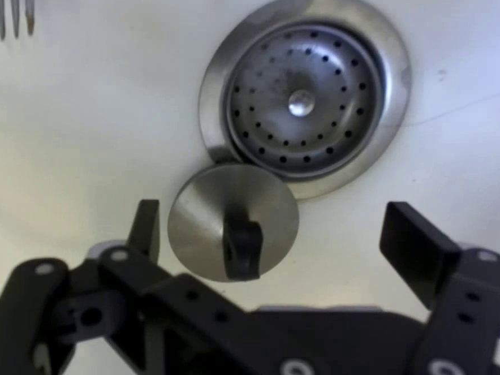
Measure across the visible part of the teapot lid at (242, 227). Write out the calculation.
Actual size ~ 7.4 cm
Edges: (175, 198), (290, 248)
Size in pixels = sqrt((290 - 175)**2 + (248 - 198)**2) = 125 px
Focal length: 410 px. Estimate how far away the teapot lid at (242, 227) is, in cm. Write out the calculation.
Distance from the camera = focal length * actual size / size in pixels = 410 * 7.4 / 125 = 24.3 cm
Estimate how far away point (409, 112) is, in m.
0.22
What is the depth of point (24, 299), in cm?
9.5
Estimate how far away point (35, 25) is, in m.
0.19
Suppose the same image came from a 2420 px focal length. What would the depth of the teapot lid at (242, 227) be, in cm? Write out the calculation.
Distance from the camera = focal length * actual size / size in pixels = 2420 * 7.4 / 125 = 143.3 cm
